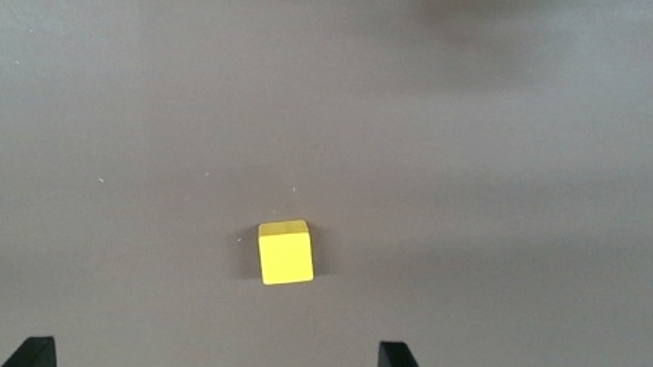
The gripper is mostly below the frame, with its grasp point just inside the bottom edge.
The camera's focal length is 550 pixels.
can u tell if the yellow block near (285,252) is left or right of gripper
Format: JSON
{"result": "right"}

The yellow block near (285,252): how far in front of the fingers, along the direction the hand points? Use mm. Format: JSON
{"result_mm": 357}

